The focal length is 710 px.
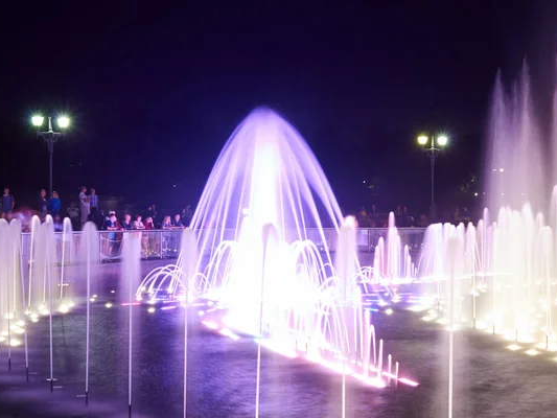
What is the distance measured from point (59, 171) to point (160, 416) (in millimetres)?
43856

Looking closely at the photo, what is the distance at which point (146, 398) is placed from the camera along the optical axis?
7723 millimetres

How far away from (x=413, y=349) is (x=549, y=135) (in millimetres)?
34658

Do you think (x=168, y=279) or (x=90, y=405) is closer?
(x=90, y=405)

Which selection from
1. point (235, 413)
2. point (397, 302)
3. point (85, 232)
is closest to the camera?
point (235, 413)

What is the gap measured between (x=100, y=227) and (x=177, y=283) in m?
6.07

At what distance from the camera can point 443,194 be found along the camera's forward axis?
56.1 meters

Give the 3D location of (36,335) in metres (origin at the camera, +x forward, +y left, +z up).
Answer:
(11.52, 3.96, -2.07)

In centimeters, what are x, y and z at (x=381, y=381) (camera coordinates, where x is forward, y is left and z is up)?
(854, -124, -208)

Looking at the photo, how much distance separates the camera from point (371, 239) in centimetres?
2897

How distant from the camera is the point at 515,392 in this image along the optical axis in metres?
8.05

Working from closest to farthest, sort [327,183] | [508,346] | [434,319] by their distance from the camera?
[508,346], [434,319], [327,183]

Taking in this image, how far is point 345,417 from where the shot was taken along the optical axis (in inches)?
277

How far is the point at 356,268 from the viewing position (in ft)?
75.7

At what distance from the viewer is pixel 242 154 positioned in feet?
75.6

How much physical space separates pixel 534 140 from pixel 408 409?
34.6 metres

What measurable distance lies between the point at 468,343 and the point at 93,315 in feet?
23.3

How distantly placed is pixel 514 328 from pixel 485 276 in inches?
434

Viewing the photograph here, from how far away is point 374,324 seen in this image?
42.5 feet

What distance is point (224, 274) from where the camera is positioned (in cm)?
2088

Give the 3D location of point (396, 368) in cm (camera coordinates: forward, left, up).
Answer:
(908, -151, -204)

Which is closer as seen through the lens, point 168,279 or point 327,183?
point 168,279

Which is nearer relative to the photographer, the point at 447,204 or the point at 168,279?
the point at 168,279
